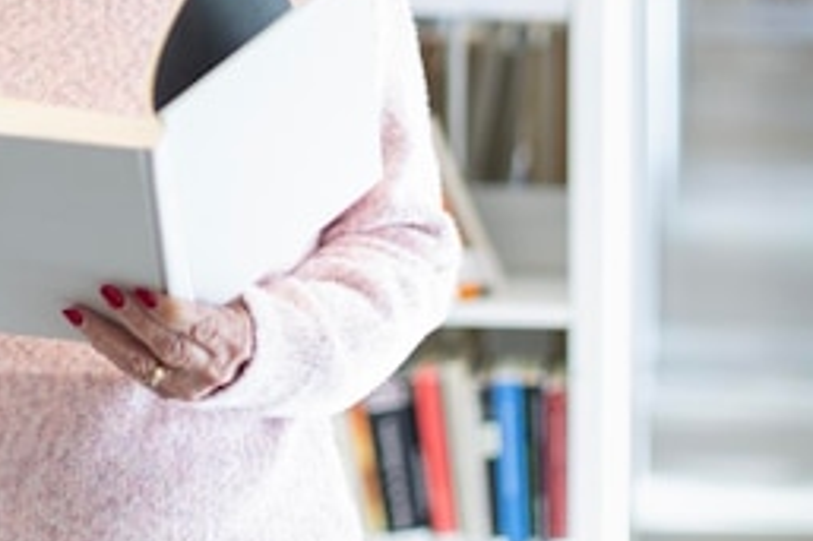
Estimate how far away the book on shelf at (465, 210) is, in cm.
355.9
